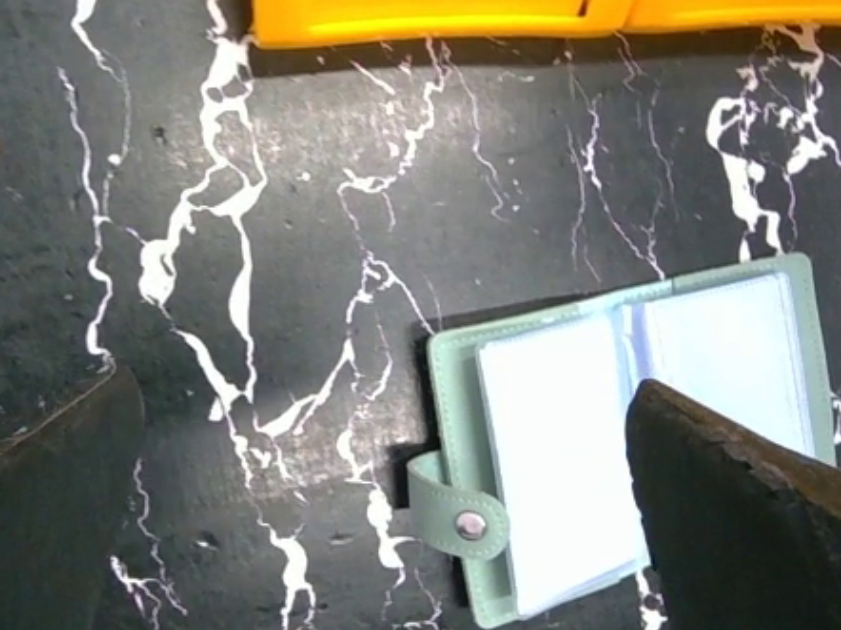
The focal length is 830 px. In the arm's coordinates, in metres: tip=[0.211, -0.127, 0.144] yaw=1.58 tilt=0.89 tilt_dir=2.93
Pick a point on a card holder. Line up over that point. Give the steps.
Card holder: pixel (453, 486)
Spot straight below the gripper: (284, 335)
Offset right in the image ~ 0.049 m
Offset up in the image ~ -0.045 m
Image right, in the arm's axes = (cos(yaw), sin(yaw)) = (cos(1.58), sin(1.58)) = (-0.009, 1.000)
Image up, in the arm's axes = (-sin(yaw), cos(yaw)) = (-1.000, -0.009)
Move = offset right * image right + offset up * image up = 0.049 * (-0.009, 1.000) + (-0.045) * (-1.000, -0.009) = (0.045, 0.049) m
Target = tip + move = (0.211, -0.127) + (0.045, 0.049) = (0.256, -0.078) m
Length of the move = sqrt(0.045**2 + 0.049**2) = 0.067 m
Lined up before moving (within 0.02 m)? 0.067 >= 0.02, so no
